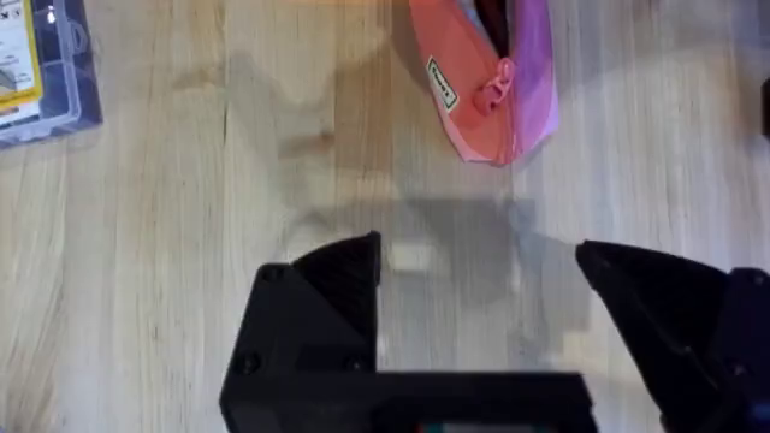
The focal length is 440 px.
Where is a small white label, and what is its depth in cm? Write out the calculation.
Pixel: (442, 89)
Endpoints: (428, 62), (454, 107)
Size in pixels = sqrt((454 - 428)^2 + (107 - 62)^2) = 52 px
Physical size ≈ 3.6 cm
Distance from the camera = focal length * physical size / size in pixels = 440 * 3.6 / 52 = 30.5 cm
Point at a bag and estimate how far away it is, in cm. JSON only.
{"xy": [483, 36], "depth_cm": 24.6}
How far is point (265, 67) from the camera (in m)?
0.358
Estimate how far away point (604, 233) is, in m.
0.325
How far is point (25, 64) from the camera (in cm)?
33.6
